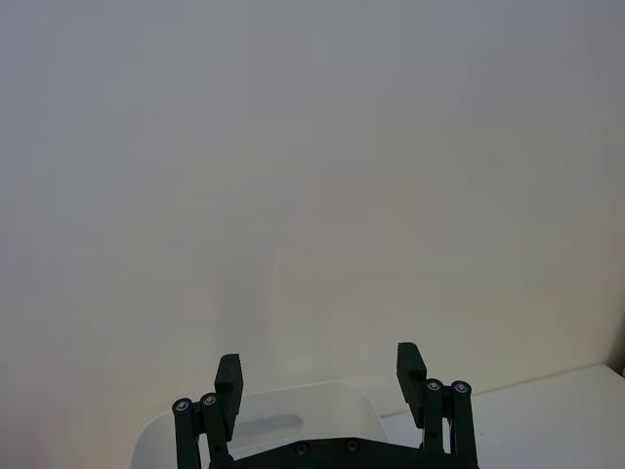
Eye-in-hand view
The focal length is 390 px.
Operator: How far away does the spot at pixel column 125, row 185 sit from the point where this was shot?
1. 52 centimeters 2. 29 centimeters
Robot: 2
Operator: Which is nearer to the camera, would you say: the spot at pixel column 91, row 281 or the spot at pixel column 326, row 421?
1. the spot at pixel column 326, row 421 2. the spot at pixel column 91, row 281
Robot: 2
Operator: Compute the norm of the vector from the spot at pixel column 247, row 426 to the spot at pixel column 125, row 185.
1. 81 centimeters 2. 24 centimeters 3. 44 centimeters
Robot: 2
Operator: Say the depth of the spot at pixel column 316, row 347.
1. 39 centimeters 2. 69 centimeters 3. 12 centimeters 4. 22 centimeters
Robot: 1
Operator: How far into the scene is the spot at pixel column 407, row 314, counting from the camera?
1. 20 centimeters 2. 40 centimeters 3. 80 centimeters
Robot: 2
Operator: Determine the distance from the spot at pixel column 91, row 281 to the spot at pixel column 283, row 370.
1. 20 centimeters 2. 10 centimeters 3. 40 centimeters
Robot: 1
Operator: Could you estimate how far the spot at pixel column 283, row 370 is from the camera?
1. 126 centimeters 2. 227 centimeters 3. 39 centimeters 4. 70 centimeters
Robot: 3
Operator: How far apart are the spot at pixel column 407, row 314 and the spot at pixel column 316, row 347 in real space, point to point?
1. 5 centimeters 2. 19 centimeters 3. 10 centimeters 4. 36 centimeters
Robot: 3
